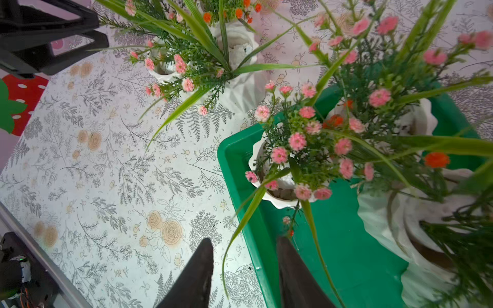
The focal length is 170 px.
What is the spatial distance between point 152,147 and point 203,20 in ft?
0.772

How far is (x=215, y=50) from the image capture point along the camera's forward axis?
0.601 ft

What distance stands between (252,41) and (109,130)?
1.130 ft

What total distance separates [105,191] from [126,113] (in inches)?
5.99

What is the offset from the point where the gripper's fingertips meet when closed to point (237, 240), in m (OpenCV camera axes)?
(-0.010, 0.076, 0.167)

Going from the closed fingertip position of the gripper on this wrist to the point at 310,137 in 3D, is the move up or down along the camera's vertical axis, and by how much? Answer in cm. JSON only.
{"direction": "up", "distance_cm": 6.0}

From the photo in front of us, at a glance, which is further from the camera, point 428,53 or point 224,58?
point 224,58

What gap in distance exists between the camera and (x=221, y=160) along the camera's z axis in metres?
0.223

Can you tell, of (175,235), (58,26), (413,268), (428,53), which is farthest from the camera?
(175,235)

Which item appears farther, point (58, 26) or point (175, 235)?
point (175, 235)

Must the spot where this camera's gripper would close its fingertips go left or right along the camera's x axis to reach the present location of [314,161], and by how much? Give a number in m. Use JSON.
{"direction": "right", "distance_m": 0.049}

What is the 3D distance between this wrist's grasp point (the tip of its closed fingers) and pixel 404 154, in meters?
0.112

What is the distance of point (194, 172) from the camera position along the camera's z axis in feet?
0.985

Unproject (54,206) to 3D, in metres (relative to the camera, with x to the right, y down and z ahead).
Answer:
(-0.408, 0.111, 0.372)

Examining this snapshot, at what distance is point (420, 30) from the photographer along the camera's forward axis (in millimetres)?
111

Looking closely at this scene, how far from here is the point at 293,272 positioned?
0.069 meters

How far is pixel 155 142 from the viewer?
1.088 ft

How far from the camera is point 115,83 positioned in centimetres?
38.7

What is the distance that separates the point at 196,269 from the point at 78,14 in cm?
22.5

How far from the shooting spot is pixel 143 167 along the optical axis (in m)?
0.329

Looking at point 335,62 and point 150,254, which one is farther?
point 150,254

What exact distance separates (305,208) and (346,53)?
94mm

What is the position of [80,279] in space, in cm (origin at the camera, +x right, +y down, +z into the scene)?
(-30.5, 22.3, 32.3)

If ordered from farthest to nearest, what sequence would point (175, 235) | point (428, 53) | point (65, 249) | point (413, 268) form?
point (65, 249), point (175, 235), point (413, 268), point (428, 53)

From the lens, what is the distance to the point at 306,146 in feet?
0.395

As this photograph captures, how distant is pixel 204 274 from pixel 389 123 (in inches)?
5.46

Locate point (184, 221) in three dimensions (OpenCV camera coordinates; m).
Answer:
(-0.099, 0.110, 0.289)
